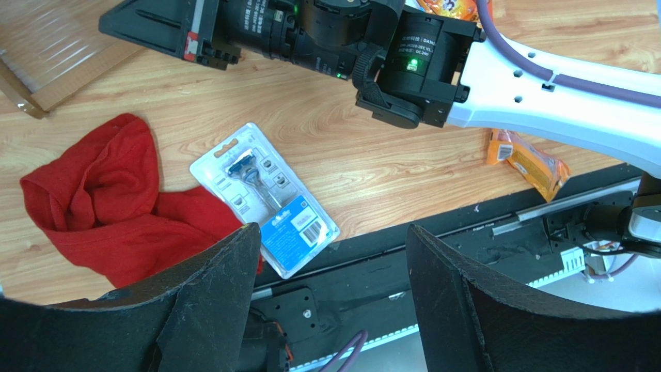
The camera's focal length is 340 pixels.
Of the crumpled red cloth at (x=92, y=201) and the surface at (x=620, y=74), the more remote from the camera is the crumpled red cloth at (x=92, y=201).
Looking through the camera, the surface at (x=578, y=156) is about 588 millimeters away.
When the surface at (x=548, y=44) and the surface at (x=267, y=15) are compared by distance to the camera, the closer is the surface at (x=267, y=15).
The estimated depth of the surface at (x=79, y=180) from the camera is 360 millimeters.
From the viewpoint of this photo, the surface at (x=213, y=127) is 438 millimeters away.
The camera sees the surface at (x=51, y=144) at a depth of 393 millimeters.
